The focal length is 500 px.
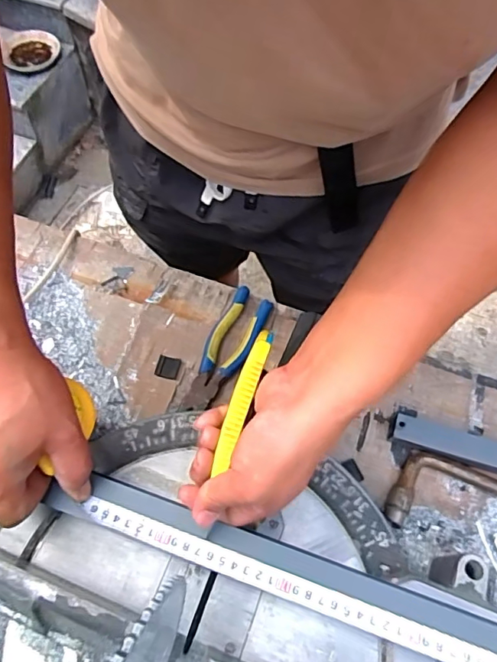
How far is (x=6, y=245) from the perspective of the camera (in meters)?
0.35

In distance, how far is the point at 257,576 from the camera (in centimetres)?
38.6

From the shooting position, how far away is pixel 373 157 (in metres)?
0.52

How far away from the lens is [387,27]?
0.831 ft

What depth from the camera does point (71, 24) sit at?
1.51 metres

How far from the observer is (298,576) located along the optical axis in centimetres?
38.9

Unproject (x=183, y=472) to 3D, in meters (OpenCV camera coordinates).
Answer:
(-0.058, 0.126, 0.445)

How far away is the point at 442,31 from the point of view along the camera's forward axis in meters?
0.25

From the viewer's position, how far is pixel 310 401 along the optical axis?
32.9cm

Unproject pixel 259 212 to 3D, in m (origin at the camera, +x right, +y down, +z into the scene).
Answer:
(0.013, -0.138, 0.586)

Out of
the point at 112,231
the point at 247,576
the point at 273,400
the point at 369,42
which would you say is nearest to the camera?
the point at 369,42

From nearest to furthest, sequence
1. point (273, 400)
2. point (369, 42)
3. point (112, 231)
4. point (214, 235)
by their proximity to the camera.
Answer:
point (369, 42)
point (273, 400)
point (214, 235)
point (112, 231)

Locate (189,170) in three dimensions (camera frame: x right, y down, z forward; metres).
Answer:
(-0.069, -0.187, 0.587)

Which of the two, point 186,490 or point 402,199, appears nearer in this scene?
point 402,199

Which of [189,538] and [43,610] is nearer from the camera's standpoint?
[43,610]

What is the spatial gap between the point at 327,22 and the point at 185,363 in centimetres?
39.1

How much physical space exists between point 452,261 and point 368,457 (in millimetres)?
284

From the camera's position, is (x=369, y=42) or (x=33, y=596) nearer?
(x=369, y=42)

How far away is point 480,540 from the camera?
50.1cm

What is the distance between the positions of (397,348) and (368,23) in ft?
0.60

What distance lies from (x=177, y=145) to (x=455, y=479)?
464 mm

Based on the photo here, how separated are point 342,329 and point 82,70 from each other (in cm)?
164.3

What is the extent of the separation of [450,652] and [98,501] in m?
0.29
